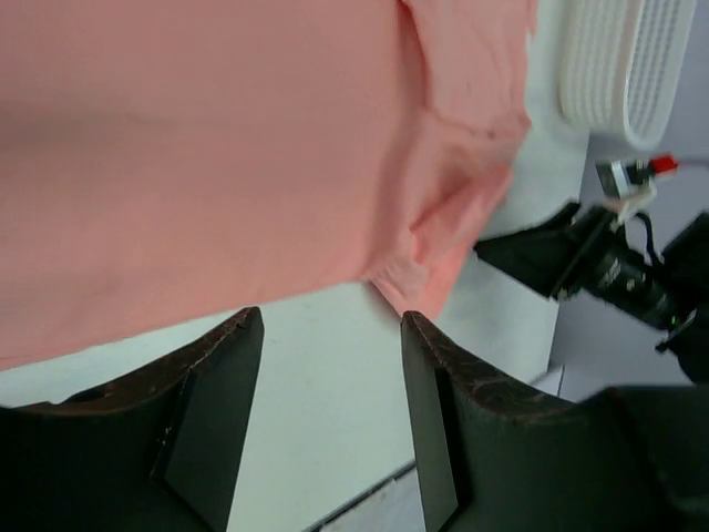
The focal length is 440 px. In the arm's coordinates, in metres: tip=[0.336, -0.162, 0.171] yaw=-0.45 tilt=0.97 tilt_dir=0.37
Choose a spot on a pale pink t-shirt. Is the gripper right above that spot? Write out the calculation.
Pale pink t-shirt: pixel (211, 155)
Spot straight below the gripper: (158, 255)
Offset right in the image: about 0.036 m
Offset up in the image: about 0.057 m
Image right, in the arm's axes = (cos(yaw), sin(yaw)) = (cos(-0.45), sin(-0.45)) = (0.900, -0.435)
Image up, in the arm's axes = (-sin(yaw), cos(yaw)) = (0.435, 0.900)
Move = offset right * image right + offset up * image up = 0.036 * (0.900, -0.435) + 0.057 * (0.435, 0.900) = (0.057, 0.036) m
Target = tip + move = (0.336, -0.162) + (0.057, 0.036) = (0.393, -0.126) m
Distance to move = sqrt(0.057^2 + 0.036^2) = 0.067 m
Lined up (within 0.02 m)? 0.067 >= 0.02, so no
